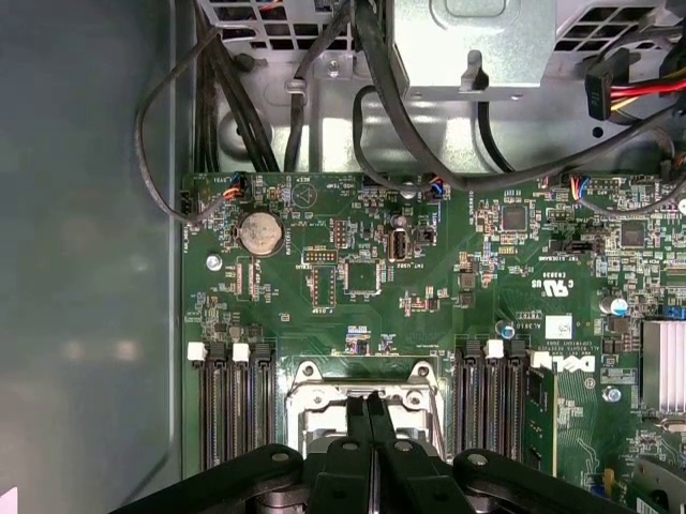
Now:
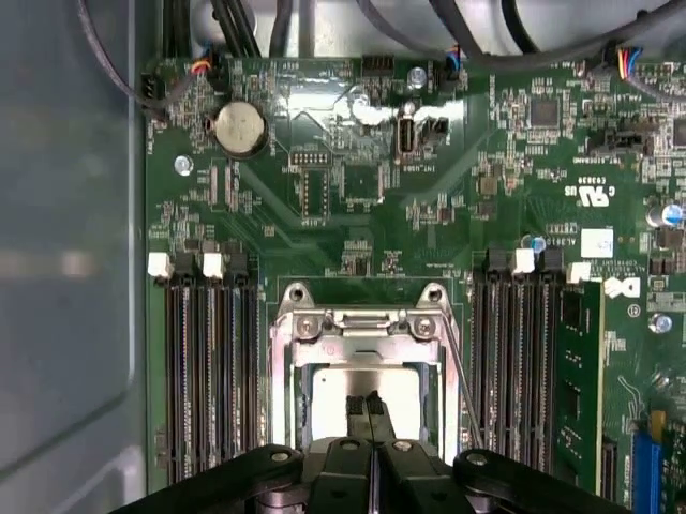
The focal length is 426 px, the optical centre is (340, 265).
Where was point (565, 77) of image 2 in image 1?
[531, 189]
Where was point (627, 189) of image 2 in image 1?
[583, 282]
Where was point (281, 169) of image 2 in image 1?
[295, 266]
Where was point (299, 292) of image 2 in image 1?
[310, 368]
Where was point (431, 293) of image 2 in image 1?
[420, 370]
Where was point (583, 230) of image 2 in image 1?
[547, 317]
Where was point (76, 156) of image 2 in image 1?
[134, 275]
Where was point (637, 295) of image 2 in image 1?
[592, 370]
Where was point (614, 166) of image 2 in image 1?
[573, 263]
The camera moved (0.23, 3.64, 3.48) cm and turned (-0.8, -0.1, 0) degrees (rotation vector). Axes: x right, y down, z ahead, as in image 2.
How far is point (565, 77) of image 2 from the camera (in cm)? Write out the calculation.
Match in image 1: (531, 189)
Lens distortion: small
Corrected for the turn = (531, 189) rotated by (0.8, 0.1, 0) degrees = (532, 183)
Shift in y = 183 - 77 = 106 px
Pixels from centre = 183 - 265 = -82 px
Depth = (focal length × move down - pixels from centre × move ahead) / shift = (426 × 3.64 - (-82) × 3.48) / 106 = (1550.64 - (-285.36)) / 106 = 1836 / 106 = 17.3 cm
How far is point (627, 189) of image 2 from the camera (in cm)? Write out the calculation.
Match in image 1: (583, 282)
Lens distortion: small
Corrected for the turn = (583, 282) rotated by (0.8, 0.1, 0) degrees = (584, 276)
Shift in y = 276 - 189 = 87 px
Pixels from centre = 276 - 265 = 11 px
Depth = (focal length × move down - pixels from centre × move ahead) / shift = (426 × 3.64 - 11 × 3.48) / 87 = (1550.64 - 38.28) / 87 = 1512.36 / 87 = 17.4 cm
